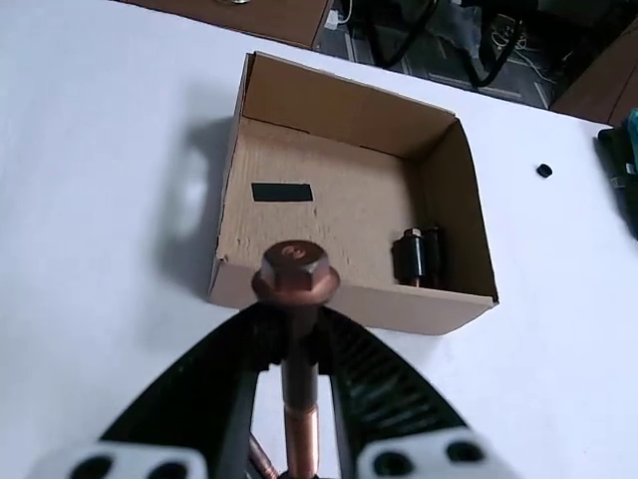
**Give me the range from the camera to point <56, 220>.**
~12 in

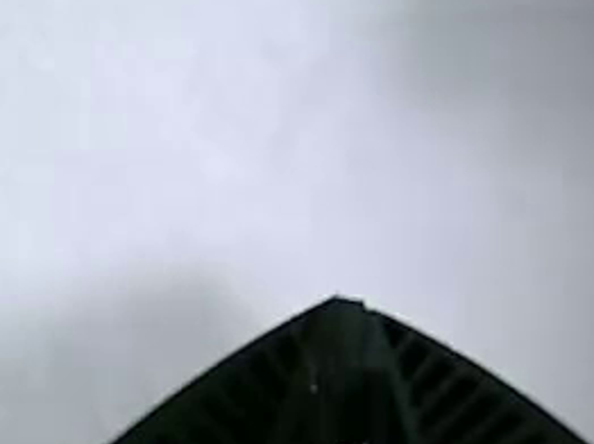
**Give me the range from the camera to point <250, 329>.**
~6 in

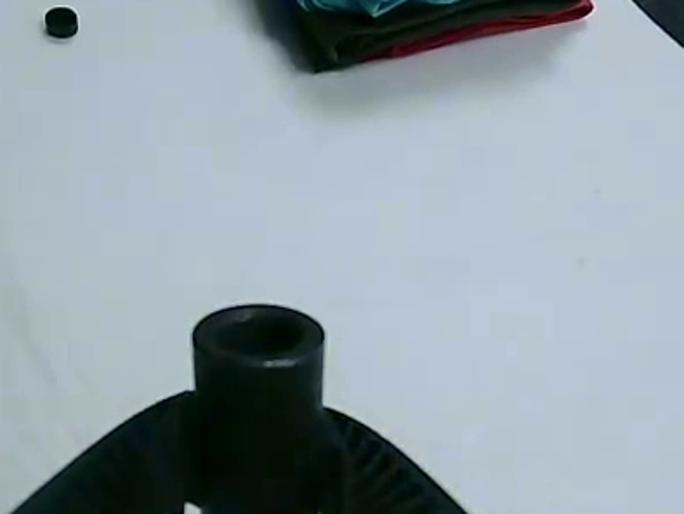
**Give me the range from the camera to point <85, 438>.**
~11 in

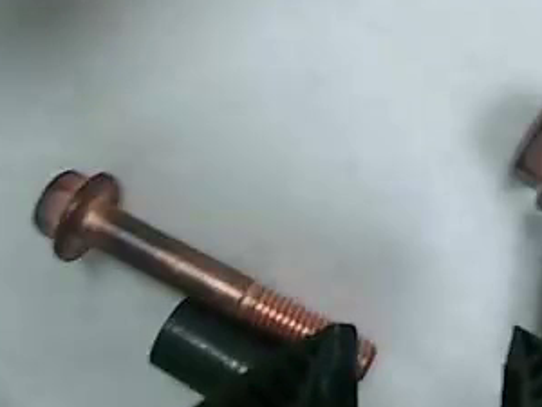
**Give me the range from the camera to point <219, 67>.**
~6 in

